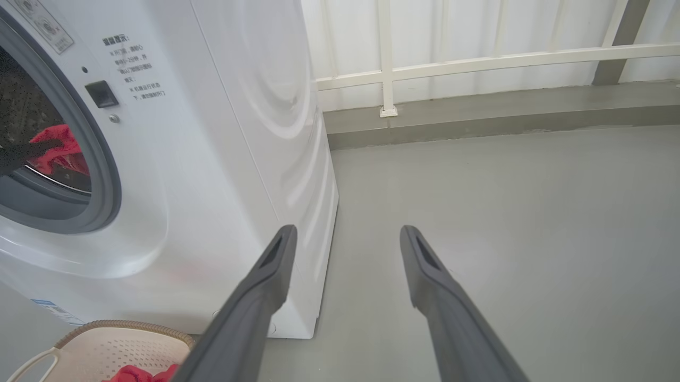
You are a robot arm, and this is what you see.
From the viewpoint of this photo, point [450, 164] is 36 inches away.
Of point [619, 197] and point [186, 238], the one with the larger depth is point [619, 197].
The depth at point [87, 106] is 10 inches.
The camera is separated from point [173, 146] by 9 inches.
